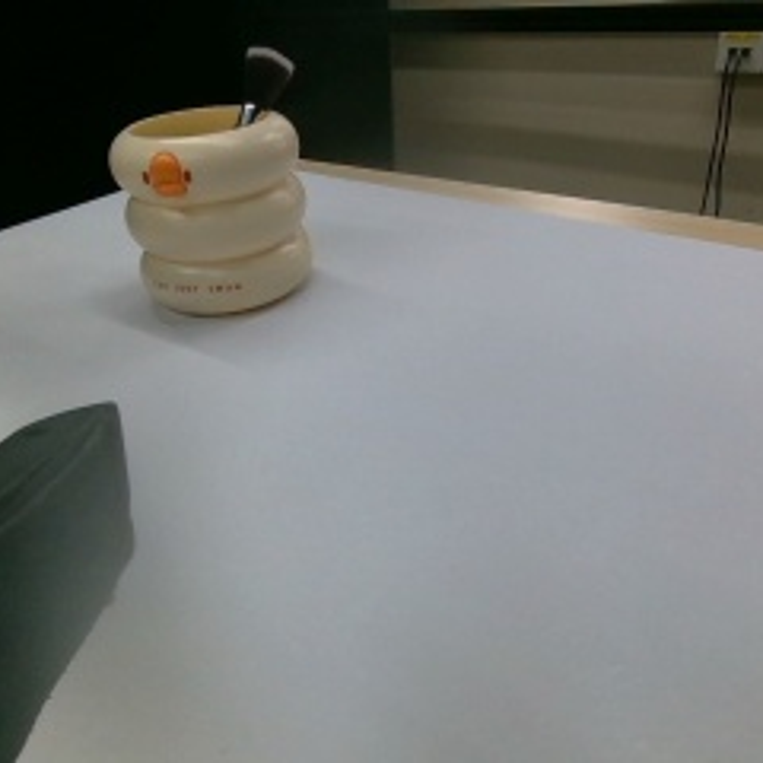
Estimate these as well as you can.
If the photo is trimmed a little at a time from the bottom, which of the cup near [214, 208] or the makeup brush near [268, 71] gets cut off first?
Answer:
the cup
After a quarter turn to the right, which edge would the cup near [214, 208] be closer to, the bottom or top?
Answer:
top
